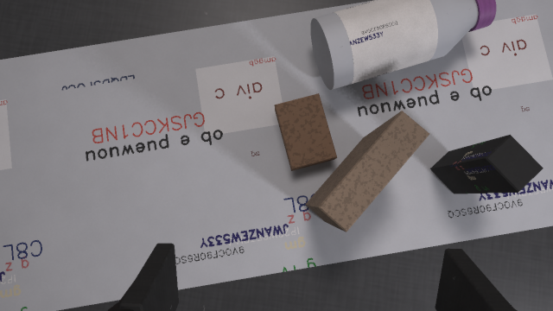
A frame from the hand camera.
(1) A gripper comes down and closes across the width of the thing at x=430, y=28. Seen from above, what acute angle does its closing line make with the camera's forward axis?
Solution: 17°
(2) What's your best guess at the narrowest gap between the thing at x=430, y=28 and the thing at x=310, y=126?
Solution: 0.9 centimeters
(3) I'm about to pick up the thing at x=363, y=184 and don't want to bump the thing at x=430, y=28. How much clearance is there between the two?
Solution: 4.0 centimeters
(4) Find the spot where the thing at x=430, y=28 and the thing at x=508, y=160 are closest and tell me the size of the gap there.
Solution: 7.1 centimeters
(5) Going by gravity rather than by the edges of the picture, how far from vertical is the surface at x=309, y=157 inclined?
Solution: 90°
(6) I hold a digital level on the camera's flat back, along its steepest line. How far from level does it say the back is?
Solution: 7°
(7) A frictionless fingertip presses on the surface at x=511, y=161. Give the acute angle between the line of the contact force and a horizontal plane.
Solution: 90°
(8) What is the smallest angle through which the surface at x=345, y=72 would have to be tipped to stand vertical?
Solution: 32°
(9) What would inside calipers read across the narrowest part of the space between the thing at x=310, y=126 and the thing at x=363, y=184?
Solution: 0.6 centimeters
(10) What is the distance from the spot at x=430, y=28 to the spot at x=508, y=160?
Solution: 10.4 centimeters
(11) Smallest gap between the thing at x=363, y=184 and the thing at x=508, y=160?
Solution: 4.0 centimeters
